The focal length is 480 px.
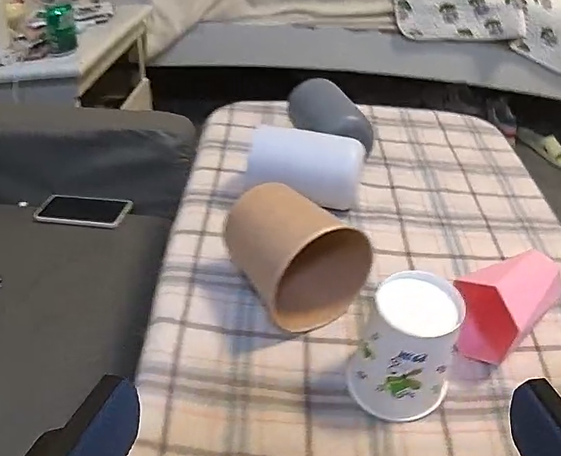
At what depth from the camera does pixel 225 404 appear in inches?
11.85

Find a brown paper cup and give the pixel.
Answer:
(299,257)

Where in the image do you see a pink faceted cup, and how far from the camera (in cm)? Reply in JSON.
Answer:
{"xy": [509, 308], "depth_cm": 28.9}

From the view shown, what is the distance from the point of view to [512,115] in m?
1.557

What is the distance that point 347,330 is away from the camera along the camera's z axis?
0.351 metres

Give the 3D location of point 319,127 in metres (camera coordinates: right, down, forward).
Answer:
(0.039, -0.104, 0.490)

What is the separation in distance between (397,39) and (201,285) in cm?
117.0

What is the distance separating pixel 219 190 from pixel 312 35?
39.25 inches

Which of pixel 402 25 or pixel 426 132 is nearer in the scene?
pixel 426 132

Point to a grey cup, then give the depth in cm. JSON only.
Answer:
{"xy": [330, 111], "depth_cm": 49.7}

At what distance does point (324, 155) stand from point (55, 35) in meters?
0.752

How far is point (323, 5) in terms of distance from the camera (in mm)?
1289

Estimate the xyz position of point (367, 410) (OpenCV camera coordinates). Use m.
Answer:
(0.056, 0.120, 0.297)

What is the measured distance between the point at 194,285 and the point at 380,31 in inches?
45.79

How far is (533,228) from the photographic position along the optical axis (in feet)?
1.470

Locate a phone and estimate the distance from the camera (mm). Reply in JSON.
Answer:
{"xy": [84, 210], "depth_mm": 757}

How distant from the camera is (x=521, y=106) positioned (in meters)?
1.669

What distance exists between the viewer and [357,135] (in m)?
0.486

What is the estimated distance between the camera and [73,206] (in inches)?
30.05

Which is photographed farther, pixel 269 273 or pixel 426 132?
pixel 426 132

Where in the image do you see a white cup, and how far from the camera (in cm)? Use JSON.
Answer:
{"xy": [307, 165], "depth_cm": 42.7}

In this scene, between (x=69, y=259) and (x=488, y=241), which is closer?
(x=488, y=241)

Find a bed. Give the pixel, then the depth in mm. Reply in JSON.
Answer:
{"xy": [381, 12], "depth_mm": 1286}
